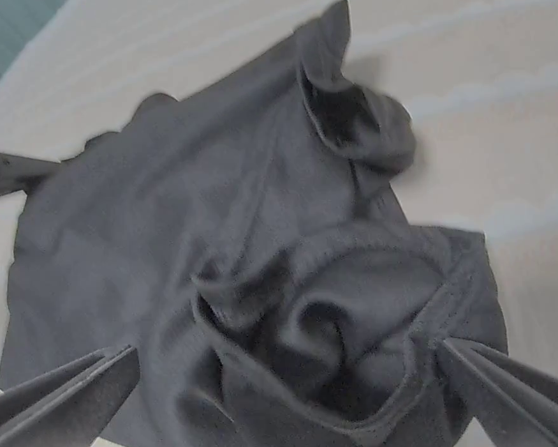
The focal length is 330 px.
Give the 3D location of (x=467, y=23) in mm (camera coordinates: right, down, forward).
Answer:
(129, -132, 180)

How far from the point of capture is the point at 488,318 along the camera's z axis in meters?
0.104

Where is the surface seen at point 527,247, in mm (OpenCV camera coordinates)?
(104, 12, 120)

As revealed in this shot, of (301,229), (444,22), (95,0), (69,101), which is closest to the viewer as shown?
(301,229)

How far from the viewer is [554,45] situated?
0.147 metres

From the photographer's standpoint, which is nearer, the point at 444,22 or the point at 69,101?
the point at 444,22

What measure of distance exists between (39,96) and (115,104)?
1.031ft

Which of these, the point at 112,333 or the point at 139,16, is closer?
the point at 112,333

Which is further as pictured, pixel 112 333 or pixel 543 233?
pixel 112 333

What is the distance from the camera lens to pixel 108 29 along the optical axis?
495 millimetres

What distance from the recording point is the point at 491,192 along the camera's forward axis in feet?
0.446

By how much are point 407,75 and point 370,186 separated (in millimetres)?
87

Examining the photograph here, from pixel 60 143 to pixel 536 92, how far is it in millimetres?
450

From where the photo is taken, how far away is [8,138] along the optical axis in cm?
46.2

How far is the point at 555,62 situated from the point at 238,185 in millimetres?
196

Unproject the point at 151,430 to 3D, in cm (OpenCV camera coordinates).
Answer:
(-5.7, 9.4, 13.3)

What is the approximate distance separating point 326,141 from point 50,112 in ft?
1.540

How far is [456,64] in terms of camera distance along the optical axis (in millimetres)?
172

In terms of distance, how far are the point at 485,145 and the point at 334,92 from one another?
82 millimetres

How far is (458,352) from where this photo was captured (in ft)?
0.283

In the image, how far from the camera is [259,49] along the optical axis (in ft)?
0.842

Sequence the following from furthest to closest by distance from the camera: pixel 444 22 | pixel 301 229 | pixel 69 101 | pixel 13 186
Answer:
1. pixel 69 101
2. pixel 13 186
3. pixel 444 22
4. pixel 301 229

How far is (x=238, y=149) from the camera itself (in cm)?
17.9
